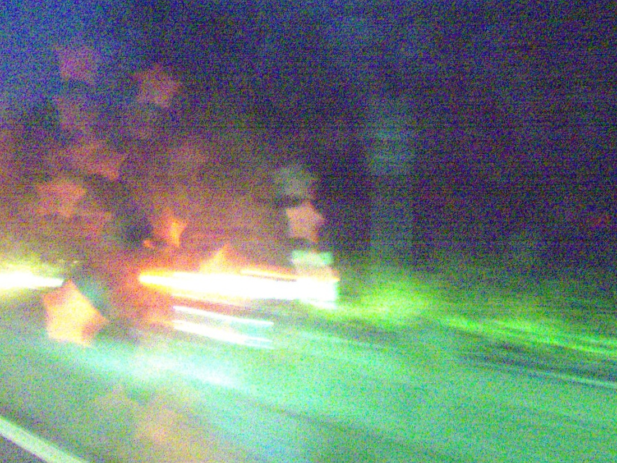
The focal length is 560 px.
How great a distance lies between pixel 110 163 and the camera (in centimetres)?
2411

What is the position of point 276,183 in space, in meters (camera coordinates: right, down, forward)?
(-0.91, -1.37, 16.29)

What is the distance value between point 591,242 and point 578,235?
1.36 feet

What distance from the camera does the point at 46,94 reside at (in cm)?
4308

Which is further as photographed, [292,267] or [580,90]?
[580,90]

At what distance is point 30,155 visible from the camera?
108 feet

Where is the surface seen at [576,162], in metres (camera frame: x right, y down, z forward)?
(5.05, -1.26, 10.25)

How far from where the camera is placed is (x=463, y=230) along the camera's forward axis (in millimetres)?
11942

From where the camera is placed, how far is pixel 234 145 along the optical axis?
19.3 meters

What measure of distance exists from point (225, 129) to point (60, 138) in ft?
68.1

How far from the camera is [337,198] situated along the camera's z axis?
1488 cm

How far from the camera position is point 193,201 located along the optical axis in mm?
18891

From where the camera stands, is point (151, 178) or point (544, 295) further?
point (151, 178)

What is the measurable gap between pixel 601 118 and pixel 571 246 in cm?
231

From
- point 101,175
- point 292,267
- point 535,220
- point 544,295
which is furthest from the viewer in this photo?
point 101,175

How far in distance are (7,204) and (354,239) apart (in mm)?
24600

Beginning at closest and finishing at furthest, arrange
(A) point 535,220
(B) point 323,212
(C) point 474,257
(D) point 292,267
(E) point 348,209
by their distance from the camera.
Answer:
(D) point 292,267
(C) point 474,257
(A) point 535,220
(E) point 348,209
(B) point 323,212

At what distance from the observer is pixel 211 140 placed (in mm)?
19163

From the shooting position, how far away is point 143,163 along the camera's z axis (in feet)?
68.0

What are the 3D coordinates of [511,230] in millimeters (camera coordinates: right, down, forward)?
(4217, -16, 11387)

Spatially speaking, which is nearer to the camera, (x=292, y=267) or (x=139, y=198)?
(x=292, y=267)

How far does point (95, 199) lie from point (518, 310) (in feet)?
62.3

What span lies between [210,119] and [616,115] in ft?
40.1
